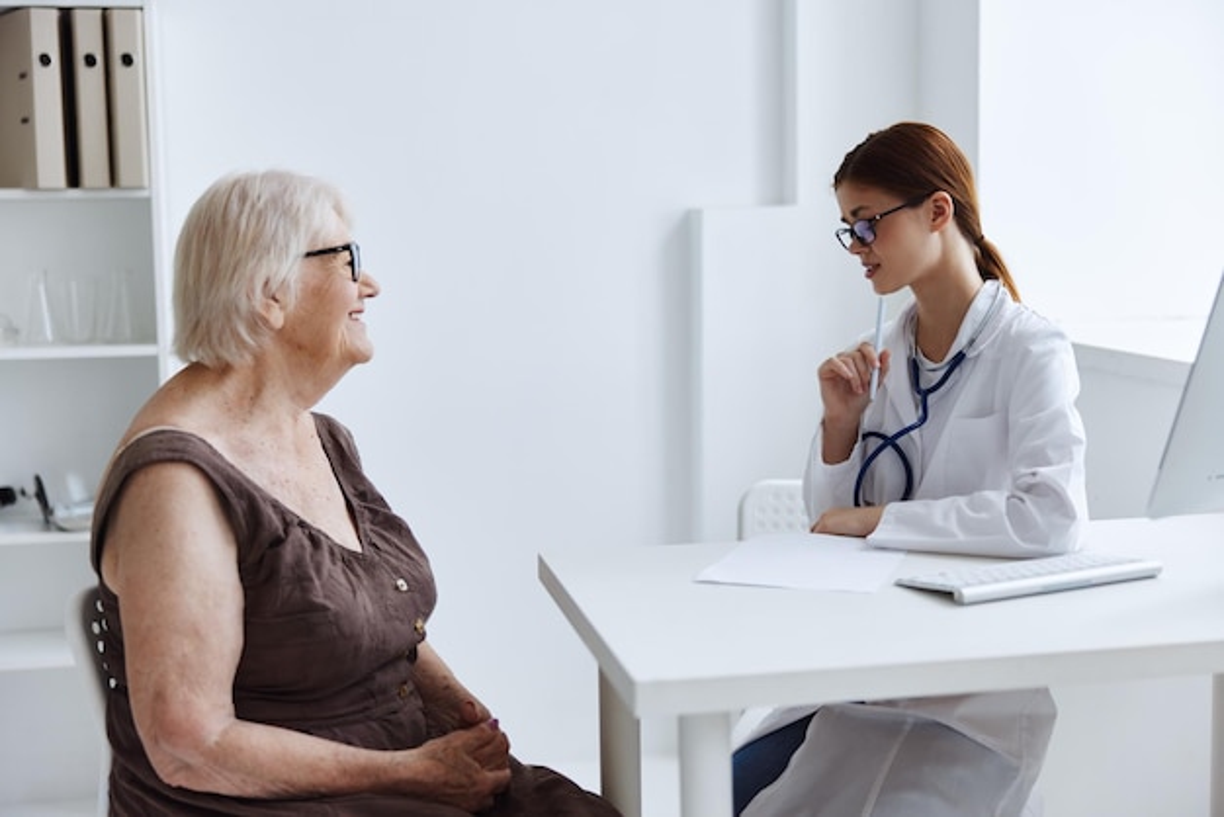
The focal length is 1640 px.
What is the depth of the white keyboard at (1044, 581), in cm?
194.2
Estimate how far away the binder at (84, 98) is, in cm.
316.2
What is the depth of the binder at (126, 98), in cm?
316.2
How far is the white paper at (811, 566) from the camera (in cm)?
206.2
